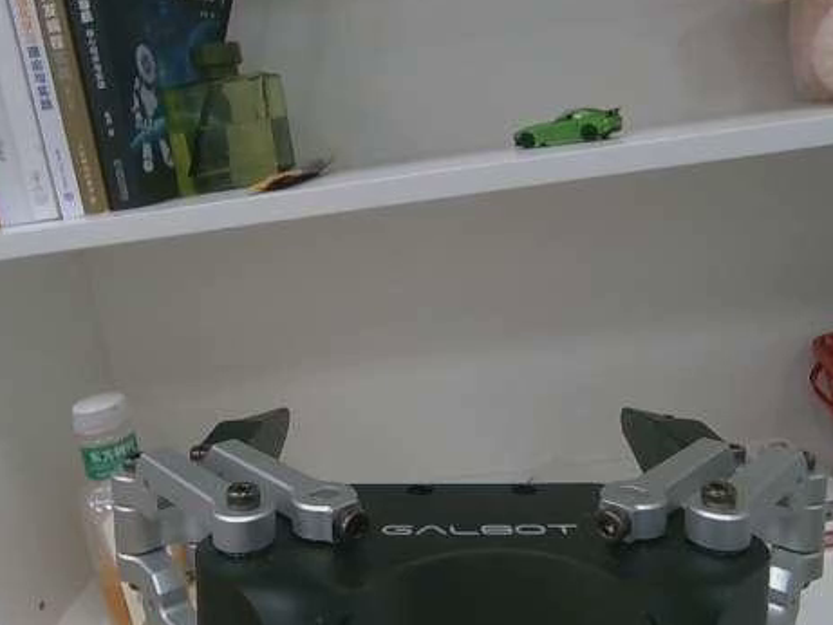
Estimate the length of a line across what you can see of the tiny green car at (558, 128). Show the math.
True span ≈ 8.0 cm
Edge pixels: (514, 134), (621, 120)
Apparent span = √((621 − 514)² + (134 − 120)²) = 108 px
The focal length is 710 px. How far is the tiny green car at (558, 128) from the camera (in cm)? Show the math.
Distance = focal length × true span ÷ apparent span = 710 × 8.0 ÷ 108 = 52.6 cm
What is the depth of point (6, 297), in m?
0.61
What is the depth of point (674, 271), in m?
0.71
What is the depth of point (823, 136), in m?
0.45
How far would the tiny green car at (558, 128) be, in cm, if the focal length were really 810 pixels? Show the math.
Distance = focal length × true span ÷ apparent span = 810 × 8.0 ÷ 108 = 60.0 cm
